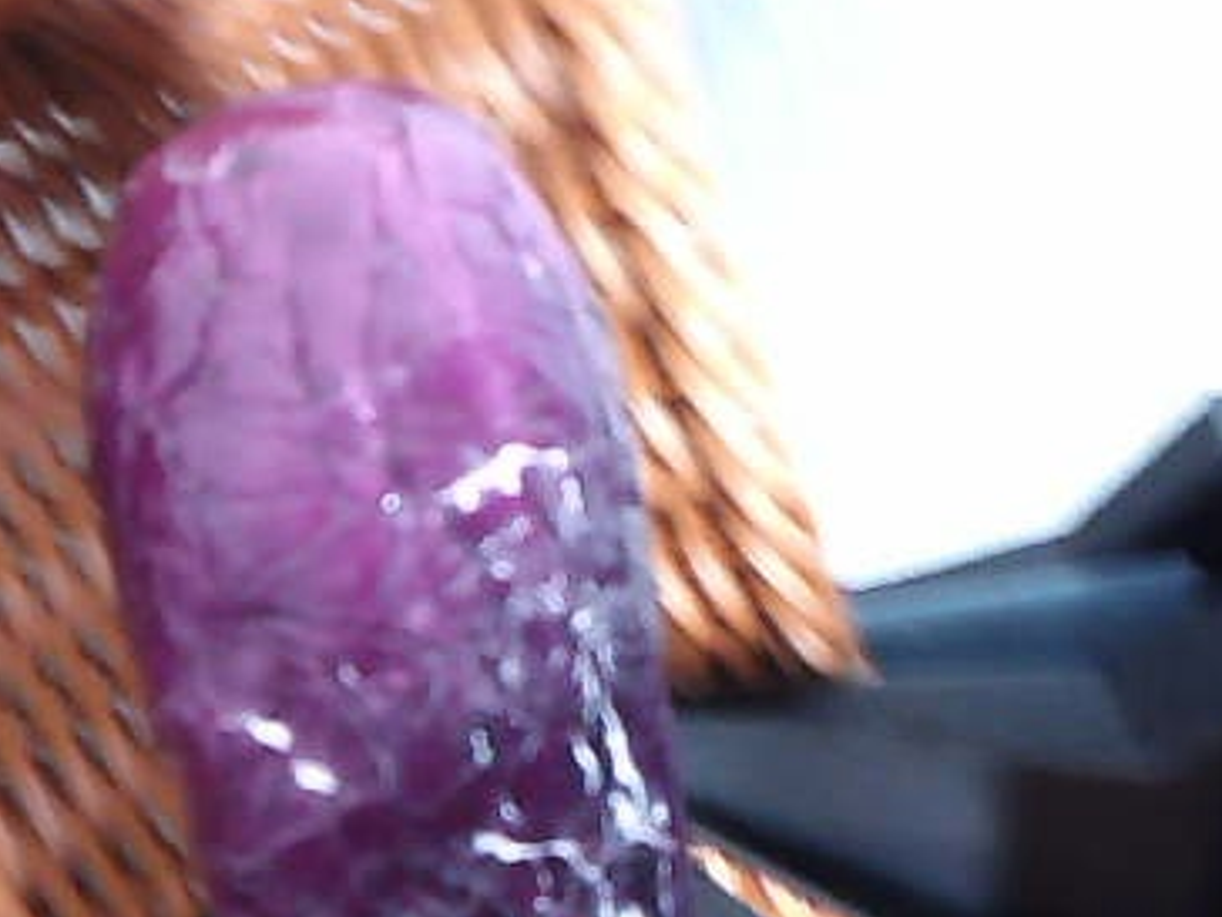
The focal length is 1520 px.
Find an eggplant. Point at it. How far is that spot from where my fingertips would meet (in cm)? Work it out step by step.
Where the fingertips would meet: pixel (480, 911), depth ~ 13.3 cm
Eggplant: pixel (394, 636), depth ~ 8.5 cm
Forward = object depth - fingertip depth = 8.5 - 13.3 = -4.8 cm
Right of the fingertips ~ -0.5 cm
Down from the fingertips ~ -2.5 cm
Total distance = sqrt(forward**2 + right**2 + down**2) = sqrt((-4.8)**2 + (-0.5)**2 + (-2.5)**2) = 5.4 cm
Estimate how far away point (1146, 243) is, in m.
0.43
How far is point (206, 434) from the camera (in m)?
0.08
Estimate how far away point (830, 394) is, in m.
0.35
